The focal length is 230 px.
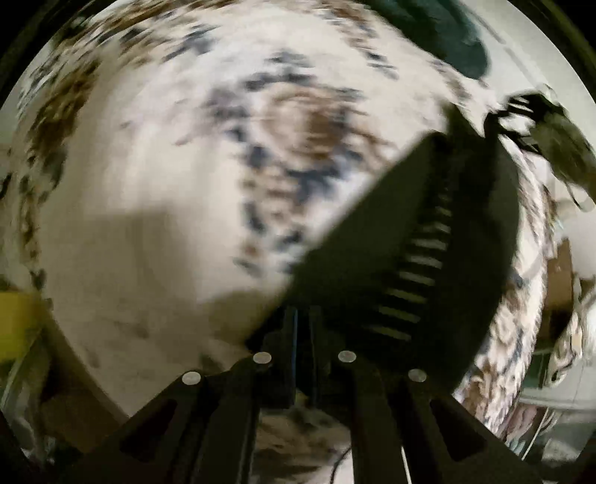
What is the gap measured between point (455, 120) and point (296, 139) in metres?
0.34

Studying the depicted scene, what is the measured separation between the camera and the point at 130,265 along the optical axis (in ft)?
0.44

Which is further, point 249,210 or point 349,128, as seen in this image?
point 349,128

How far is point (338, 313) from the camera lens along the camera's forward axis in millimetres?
165

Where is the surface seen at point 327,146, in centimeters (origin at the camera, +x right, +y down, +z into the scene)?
(2.6, -9.5, 18.8)

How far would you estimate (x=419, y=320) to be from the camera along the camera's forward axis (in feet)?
0.55

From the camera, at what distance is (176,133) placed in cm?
14.6

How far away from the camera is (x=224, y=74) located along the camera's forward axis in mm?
162

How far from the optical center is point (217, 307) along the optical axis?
0.491 feet

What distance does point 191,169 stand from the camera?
14.8 cm

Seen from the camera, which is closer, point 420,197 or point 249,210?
point 249,210

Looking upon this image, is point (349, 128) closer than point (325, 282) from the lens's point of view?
No

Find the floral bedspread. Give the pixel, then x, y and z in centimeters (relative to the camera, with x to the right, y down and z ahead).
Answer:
(149, 166), at (-11.7, -6.7, 14.2)

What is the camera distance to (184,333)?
142mm

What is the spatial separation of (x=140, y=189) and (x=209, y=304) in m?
0.10

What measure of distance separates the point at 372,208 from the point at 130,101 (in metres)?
0.25

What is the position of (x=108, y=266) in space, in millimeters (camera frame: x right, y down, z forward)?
(-148, 11, 130)

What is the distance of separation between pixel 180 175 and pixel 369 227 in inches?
6.20
